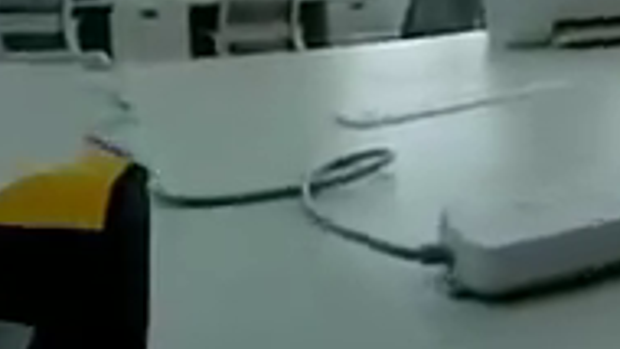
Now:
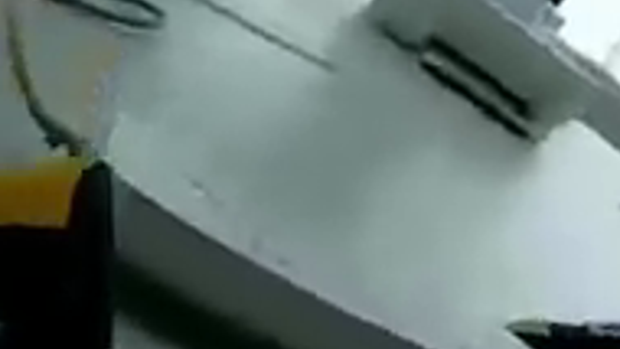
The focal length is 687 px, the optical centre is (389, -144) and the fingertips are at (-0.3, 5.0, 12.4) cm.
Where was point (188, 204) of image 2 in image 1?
[536, 222]
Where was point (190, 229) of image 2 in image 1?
[554, 236]
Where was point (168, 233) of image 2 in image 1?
[545, 249]
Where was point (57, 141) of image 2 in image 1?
[429, 259]
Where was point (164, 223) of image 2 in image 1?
[539, 245]
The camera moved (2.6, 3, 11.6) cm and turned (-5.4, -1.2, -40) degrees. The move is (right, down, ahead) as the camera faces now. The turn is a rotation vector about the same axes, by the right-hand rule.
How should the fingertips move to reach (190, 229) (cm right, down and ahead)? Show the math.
Match in image 1: (554, 236)
Lens distortion: too large to triangulate
Estimated depth ≈ 19.4 cm
Right of the camera ≈ -6.5 cm
Down from the camera ≈ 12.2 cm
Offset = (right, down, depth) - fingertips = (-6.5, 12.2, 19.4) - (-0.3, 5.0, 12.4) = (-6.2, 7.2, 7.0) cm
Is that point where the fingertips would close? no
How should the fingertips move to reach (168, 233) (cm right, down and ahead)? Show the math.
Match in image 1: (545, 249)
Lens distortion: too large to triangulate
Estimated depth ≈ 19.2 cm
Right of the camera ≈ -7.2 cm
Down from the camera ≈ 12.3 cm
Offset = (right, down, depth) - fingertips = (-7.2, 12.3, 19.2) - (-0.3, 5.0, 12.4) = (-6.9, 7.3, 6.8) cm
Is that point where the fingertips would close? no
